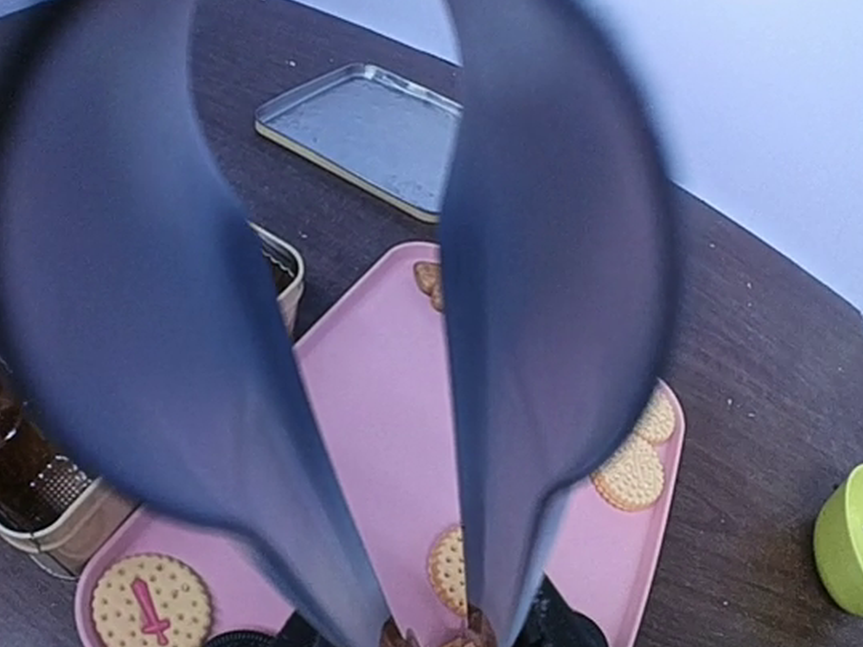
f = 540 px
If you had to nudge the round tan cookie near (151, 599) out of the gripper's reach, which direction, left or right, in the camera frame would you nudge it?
left
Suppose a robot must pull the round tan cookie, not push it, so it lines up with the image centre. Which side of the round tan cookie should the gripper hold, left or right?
right
